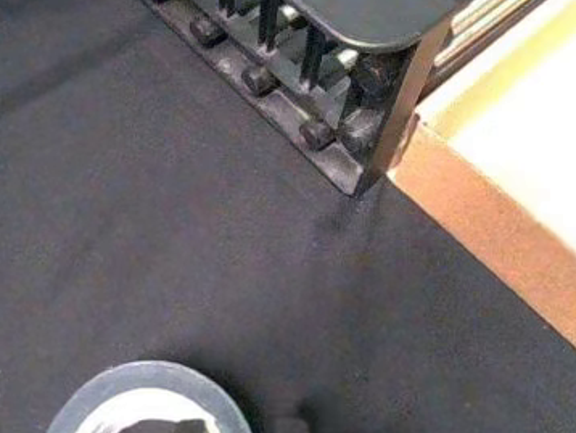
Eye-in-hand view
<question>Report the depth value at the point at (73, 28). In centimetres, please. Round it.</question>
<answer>26 centimetres</answer>
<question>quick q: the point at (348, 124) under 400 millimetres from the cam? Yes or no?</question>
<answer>yes</answer>
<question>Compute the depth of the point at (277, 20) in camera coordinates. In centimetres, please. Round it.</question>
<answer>23 centimetres</answer>
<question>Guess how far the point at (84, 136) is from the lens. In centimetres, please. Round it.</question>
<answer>24 centimetres</answer>
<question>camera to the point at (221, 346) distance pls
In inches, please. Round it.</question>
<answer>8 inches</answer>
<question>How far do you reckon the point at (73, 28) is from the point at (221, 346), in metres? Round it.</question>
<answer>0.15 metres</answer>
